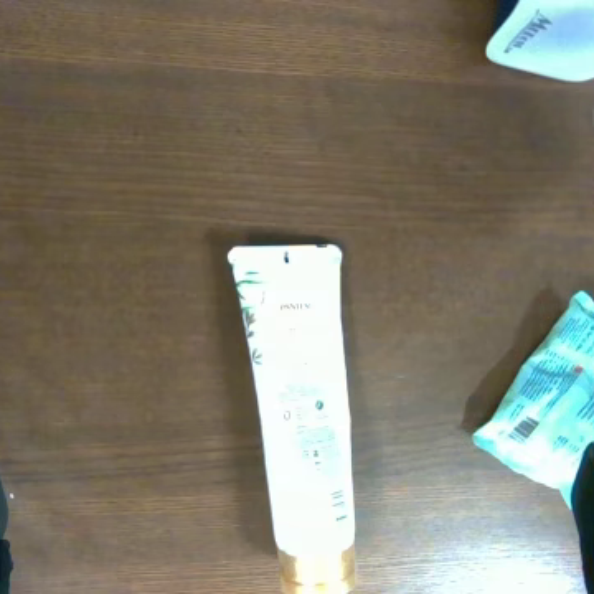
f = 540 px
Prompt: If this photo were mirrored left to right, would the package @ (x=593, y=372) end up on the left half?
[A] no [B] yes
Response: [B] yes

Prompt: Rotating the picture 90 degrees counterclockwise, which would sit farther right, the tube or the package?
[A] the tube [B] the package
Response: [B] the package

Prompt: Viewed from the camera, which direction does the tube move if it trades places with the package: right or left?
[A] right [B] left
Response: [A] right

